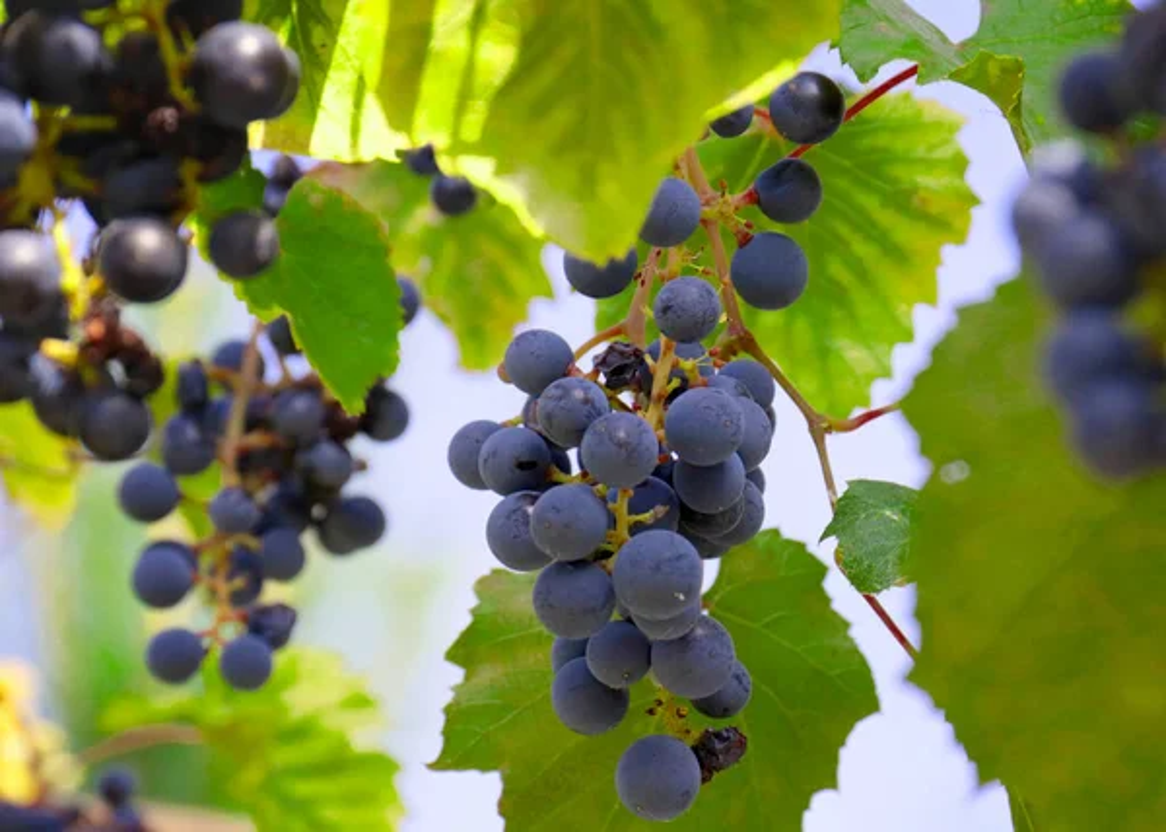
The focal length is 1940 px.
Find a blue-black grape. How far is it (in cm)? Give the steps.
Pixel: (657, 574)
Edges: (622, 603), (690, 547)
Span in the image = sqrt((690 - 622)**2 + (603 - 547)**2) = 88 px
True span ~ 1.4 cm
Distance from the camera = focal length * true span / span in the image = 1940 * 1.4 / 88 = 30.9 cm
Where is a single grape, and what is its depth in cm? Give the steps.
Pixel: (241, 74)
Edges: (195, 47), (290, 102)
Span in the image = sqrt((290 - 195)**2 + (102 - 47)**2) = 110 px
True span ~ 1.5 cm
Distance from the camera = focal length * true span / span in the image = 1940 * 1.5 / 110 = 26.5 cm
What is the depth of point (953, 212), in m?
0.434
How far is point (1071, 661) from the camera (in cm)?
24.4
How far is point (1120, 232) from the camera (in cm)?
21.1
